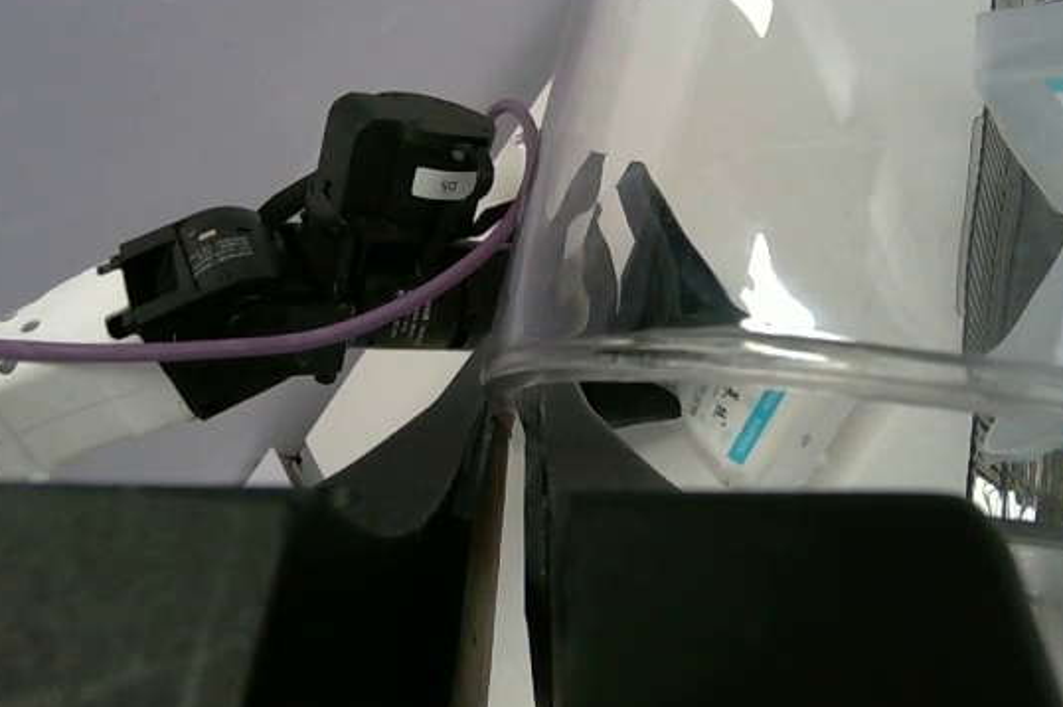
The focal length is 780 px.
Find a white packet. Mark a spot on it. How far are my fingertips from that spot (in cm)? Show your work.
Where the fingertips would meet: at (522, 356), depth ~ 14.9 cm
White packet: at (763, 437), depth ~ 45.2 cm
Ahead = object depth - fingertip depth = 45.2 - 14.9 = 30.3 cm
Right of the fingertips ~ 12.8 cm
Down from the fingertips ~ 8.1 cm
Distance = sqrt(ahead**2 + right**2 + down**2) = sqrt(30.3**2 + 12.8**2 + 8.1**2) = 33.9 cm
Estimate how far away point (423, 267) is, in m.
0.345
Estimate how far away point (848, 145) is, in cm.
49.4
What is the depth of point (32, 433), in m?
0.297
